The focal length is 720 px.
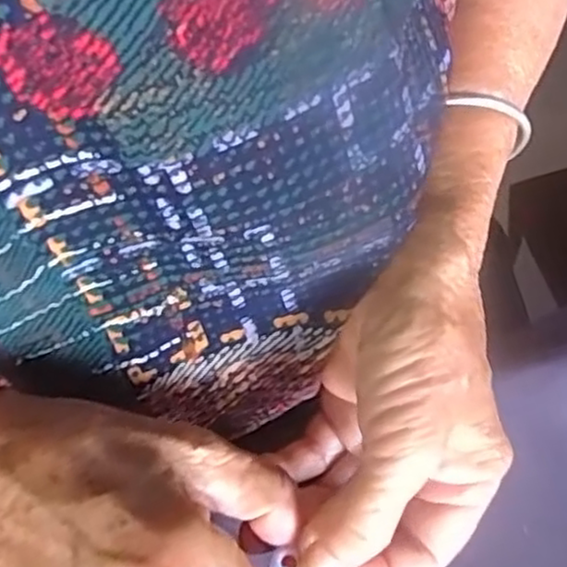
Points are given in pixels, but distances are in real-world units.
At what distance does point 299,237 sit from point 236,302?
0.036 m

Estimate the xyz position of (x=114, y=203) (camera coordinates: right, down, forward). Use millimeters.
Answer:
(-45, -21, 201)

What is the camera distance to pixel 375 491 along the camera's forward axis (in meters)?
0.211

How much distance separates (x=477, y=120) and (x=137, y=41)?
13.5cm

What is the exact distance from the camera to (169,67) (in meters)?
0.170

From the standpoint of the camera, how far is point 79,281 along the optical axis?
8.71 inches

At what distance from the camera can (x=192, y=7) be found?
0.164 meters

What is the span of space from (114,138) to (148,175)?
1.4 centimetres

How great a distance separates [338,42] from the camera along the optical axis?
0.186 metres

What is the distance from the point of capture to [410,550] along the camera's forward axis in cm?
24.1

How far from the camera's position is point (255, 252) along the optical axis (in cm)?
21.8

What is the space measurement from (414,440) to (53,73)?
13.7cm

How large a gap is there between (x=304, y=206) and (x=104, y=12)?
0.076m

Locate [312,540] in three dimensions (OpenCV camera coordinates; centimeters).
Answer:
(1.0, 8.0, 22.2)

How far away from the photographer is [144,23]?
0.528ft

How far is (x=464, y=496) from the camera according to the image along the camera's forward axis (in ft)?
0.792

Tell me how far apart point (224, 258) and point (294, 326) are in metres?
0.043

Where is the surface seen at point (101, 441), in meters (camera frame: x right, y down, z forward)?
(-0.051, 0.045, 0.209)
